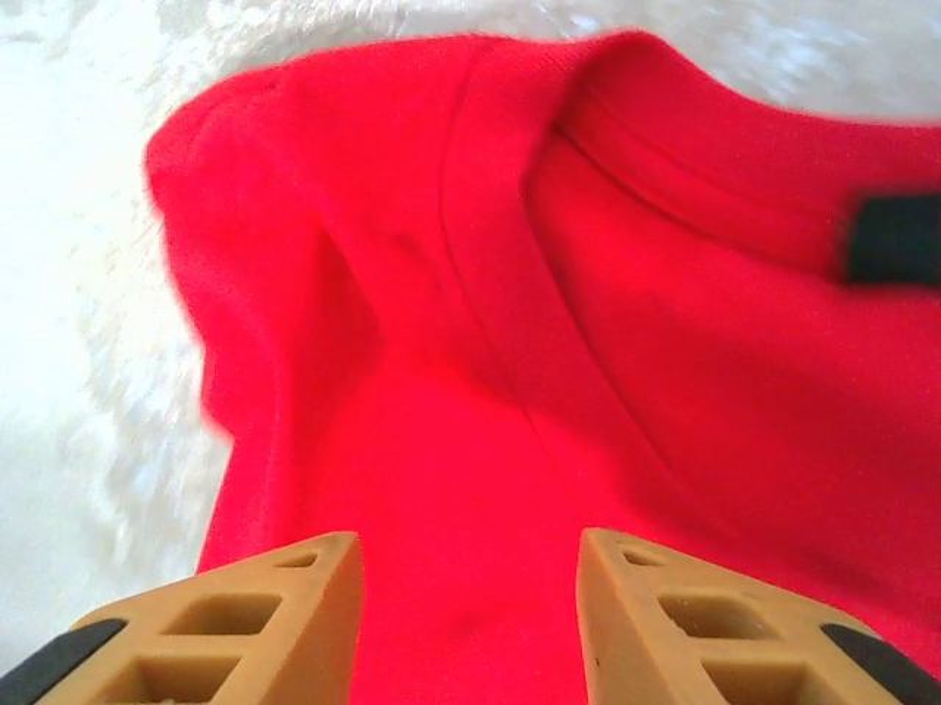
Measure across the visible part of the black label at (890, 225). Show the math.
Actual span ≈ 1.8 cm
Edge pixels: (890, 191), (890, 285)
Span in the image = 285 - 191 = 94 px
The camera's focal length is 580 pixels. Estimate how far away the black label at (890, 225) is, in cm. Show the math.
Depth = focal length × actual span / span in the image = 580 × 1.8 / 94 = 11.1 cm
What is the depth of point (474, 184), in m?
0.127
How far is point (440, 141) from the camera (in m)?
0.128
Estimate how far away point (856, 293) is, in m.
0.114
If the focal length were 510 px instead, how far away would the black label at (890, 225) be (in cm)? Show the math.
Depth = focal length × actual span / span in the image = 510 × 1.8 / 94 = 9.8 cm
